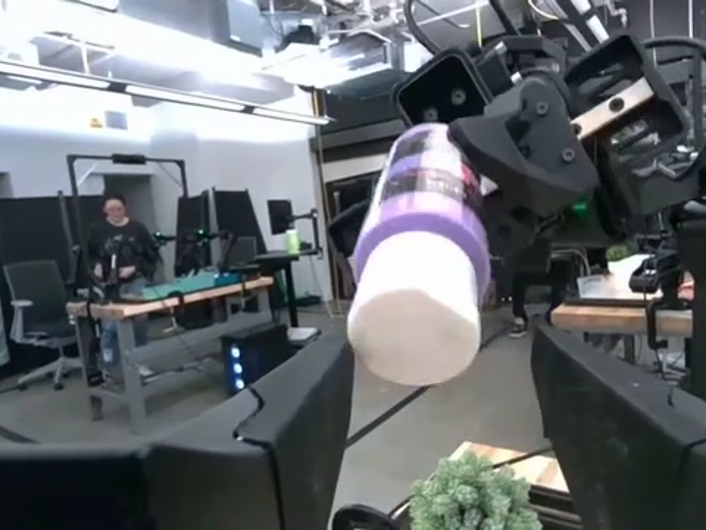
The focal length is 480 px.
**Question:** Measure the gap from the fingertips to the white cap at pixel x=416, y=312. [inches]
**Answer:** The Euclidean distance from the gripper fingertips to the white cap at pixel x=416, y=312 is 0.9 inches.

